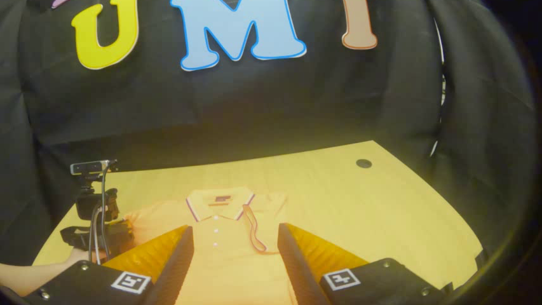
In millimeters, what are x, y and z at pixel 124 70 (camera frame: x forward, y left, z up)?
(447, 431, 284)

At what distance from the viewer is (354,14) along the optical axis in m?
0.45

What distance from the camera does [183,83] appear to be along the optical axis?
0.51 metres

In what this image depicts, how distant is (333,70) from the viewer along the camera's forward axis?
56.2cm

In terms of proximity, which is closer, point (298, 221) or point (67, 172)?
point (298, 221)

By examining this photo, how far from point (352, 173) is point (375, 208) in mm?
159

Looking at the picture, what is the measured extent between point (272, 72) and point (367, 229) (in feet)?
1.66

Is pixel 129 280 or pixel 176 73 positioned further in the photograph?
pixel 176 73

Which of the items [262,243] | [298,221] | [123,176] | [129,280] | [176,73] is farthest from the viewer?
[123,176]

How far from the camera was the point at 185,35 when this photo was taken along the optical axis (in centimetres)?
44.0

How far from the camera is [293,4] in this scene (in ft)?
1.40

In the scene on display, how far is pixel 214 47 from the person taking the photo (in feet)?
1.54

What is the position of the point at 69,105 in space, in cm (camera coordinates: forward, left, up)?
(43.5, 70.6, 18.6)

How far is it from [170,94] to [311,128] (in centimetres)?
45.4

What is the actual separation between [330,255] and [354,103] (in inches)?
25.30

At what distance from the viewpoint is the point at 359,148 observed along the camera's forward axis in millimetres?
698

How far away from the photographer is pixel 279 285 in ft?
0.87

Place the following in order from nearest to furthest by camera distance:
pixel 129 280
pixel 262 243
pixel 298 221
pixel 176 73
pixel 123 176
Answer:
pixel 129 280 → pixel 262 243 → pixel 298 221 → pixel 176 73 → pixel 123 176

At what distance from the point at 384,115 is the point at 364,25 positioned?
378 millimetres

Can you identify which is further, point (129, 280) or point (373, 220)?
point (373, 220)

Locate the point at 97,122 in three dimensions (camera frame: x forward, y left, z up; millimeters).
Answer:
(495, 579, 112)

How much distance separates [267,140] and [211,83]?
26.3 centimetres

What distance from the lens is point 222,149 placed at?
0.63m
